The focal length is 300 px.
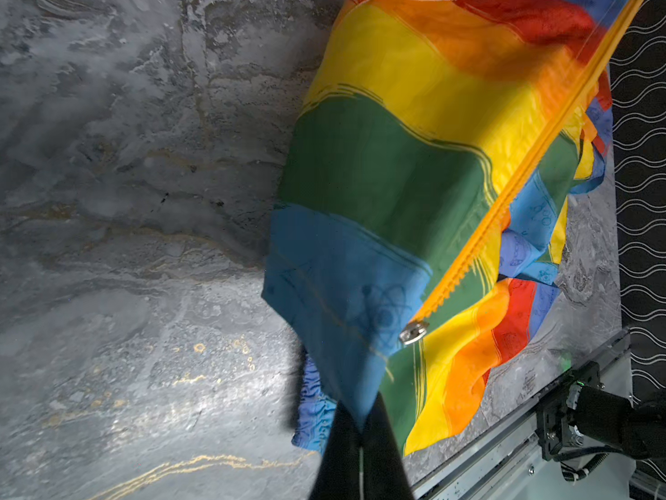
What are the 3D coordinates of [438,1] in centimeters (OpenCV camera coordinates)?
(5.7, -12.5, 15.2)

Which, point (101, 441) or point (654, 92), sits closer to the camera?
point (101, 441)

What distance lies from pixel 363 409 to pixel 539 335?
417 mm

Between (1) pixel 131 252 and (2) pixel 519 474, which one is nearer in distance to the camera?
(1) pixel 131 252

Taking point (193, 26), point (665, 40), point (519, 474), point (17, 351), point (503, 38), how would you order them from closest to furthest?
point (503, 38), point (17, 351), point (193, 26), point (519, 474), point (665, 40)

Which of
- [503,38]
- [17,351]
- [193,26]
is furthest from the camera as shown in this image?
[193,26]

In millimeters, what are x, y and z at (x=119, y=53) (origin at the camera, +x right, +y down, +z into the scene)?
(-111, -97, 168)

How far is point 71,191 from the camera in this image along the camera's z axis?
161 millimetres

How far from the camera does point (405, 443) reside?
0.233m

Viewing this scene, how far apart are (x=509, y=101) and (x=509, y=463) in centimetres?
40.5

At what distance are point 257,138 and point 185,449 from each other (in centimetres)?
17.9

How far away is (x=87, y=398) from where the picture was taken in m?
0.167

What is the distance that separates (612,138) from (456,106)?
712mm

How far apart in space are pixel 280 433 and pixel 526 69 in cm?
23.8

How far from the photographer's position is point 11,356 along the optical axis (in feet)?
0.505

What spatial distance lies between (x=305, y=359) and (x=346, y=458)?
0.159 m

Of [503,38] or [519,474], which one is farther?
[519,474]

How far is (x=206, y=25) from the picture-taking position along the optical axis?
18.8 cm

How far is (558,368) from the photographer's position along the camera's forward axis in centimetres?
41.5

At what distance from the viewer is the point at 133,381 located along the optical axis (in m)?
0.175

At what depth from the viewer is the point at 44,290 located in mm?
158

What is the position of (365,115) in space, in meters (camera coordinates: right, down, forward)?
(0.014, -0.051, 0.119)

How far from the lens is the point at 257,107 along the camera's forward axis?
20.3cm
